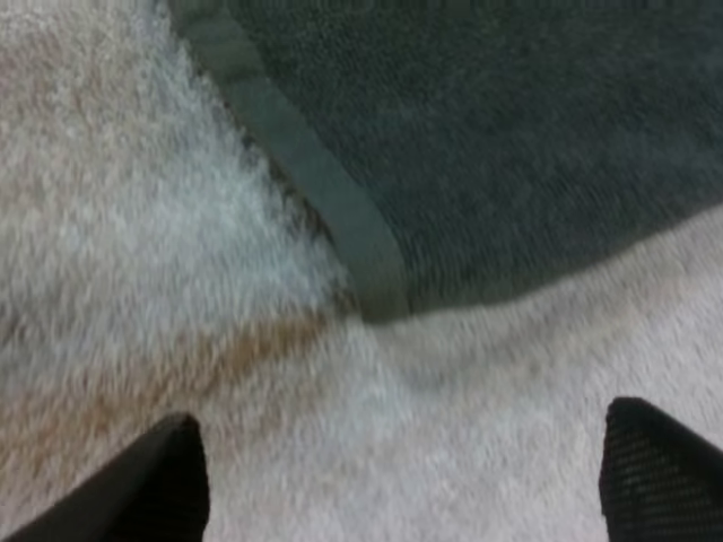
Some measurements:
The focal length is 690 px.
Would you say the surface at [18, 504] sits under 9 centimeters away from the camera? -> no
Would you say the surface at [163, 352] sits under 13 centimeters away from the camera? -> no
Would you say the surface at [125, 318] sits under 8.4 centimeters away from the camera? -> no
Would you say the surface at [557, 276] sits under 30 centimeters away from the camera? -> yes
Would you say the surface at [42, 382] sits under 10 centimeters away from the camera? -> no
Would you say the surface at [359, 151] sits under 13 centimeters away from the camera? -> no
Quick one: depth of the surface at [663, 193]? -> 22.5 centimeters
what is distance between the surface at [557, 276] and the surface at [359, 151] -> 7.4 centimeters
